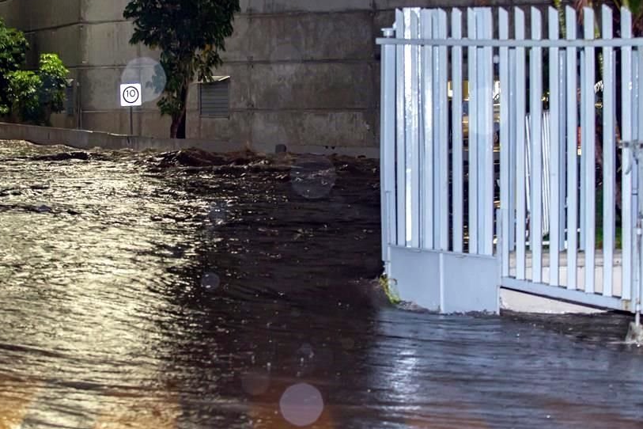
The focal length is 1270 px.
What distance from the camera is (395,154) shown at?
9.95 m

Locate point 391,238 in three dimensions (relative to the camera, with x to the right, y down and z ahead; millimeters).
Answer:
(556, 191, 10071)

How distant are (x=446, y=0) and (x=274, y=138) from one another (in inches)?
232

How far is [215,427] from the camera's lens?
653 centimetres

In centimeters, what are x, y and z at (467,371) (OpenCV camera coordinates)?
(90, 97, 786)

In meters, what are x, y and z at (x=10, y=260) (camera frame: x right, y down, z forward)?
(-2.93, 0.43, 11.94)

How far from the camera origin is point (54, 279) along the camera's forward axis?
1096 cm

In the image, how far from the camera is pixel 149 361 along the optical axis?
26.3 feet

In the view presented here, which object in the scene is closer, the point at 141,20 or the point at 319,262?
the point at 319,262

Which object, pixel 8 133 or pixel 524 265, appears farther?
pixel 8 133

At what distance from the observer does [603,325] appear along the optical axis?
933 cm

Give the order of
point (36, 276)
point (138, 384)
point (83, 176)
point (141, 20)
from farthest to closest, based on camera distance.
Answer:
point (141, 20), point (83, 176), point (36, 276), point (138, 384)

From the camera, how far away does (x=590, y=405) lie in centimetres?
708

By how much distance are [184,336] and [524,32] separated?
326cm

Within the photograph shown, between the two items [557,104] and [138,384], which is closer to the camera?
[138,384]

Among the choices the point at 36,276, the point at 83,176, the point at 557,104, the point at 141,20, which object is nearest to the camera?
the point at 557,104

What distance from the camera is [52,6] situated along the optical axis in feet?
130

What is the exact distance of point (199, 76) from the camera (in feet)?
106

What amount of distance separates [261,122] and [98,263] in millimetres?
22066

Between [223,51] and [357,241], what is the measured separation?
2080 cm

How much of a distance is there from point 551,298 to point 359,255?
11.0 ft

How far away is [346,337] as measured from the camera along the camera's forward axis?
8831 millimetres

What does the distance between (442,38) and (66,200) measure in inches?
364
